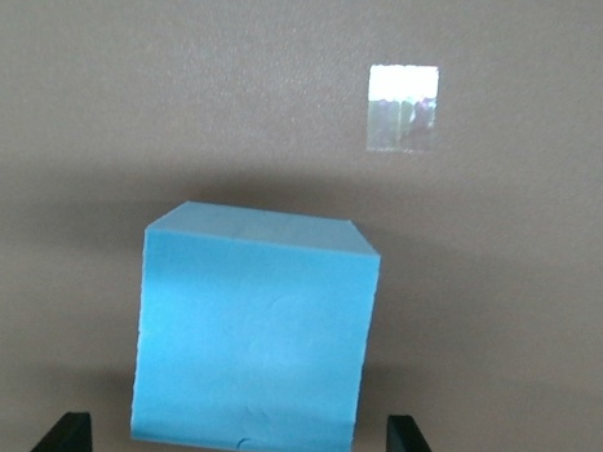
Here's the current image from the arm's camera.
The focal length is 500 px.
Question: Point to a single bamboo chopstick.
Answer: I can't answer that: there isn't a single bamboo chopstick in the photo.

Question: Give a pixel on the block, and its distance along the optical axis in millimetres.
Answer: [252, 341], 129 millimetres

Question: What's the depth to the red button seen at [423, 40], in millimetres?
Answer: I can't tell, because I don't see any red button.

